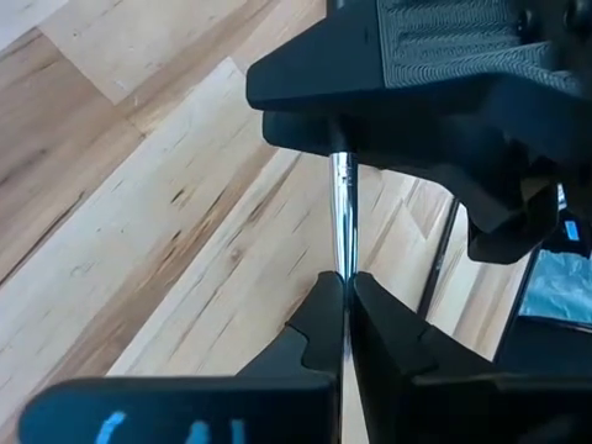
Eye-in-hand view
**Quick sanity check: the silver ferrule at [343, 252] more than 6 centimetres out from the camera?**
Yes.

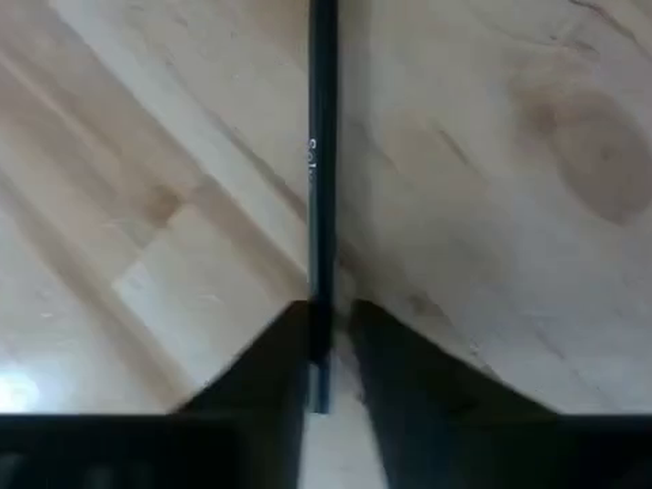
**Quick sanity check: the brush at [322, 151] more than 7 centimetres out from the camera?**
Yes.

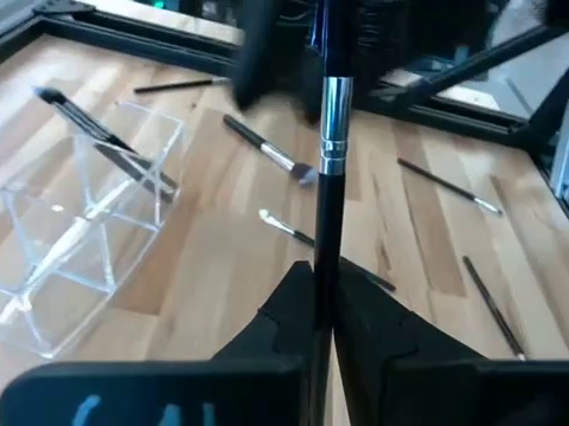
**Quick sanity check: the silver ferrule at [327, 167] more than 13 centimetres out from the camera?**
No.

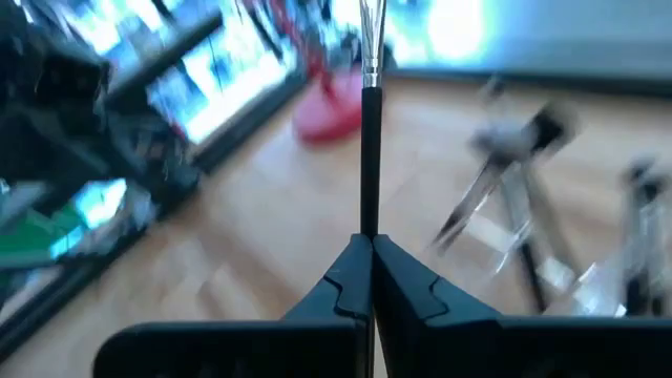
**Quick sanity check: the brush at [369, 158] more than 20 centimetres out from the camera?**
No.

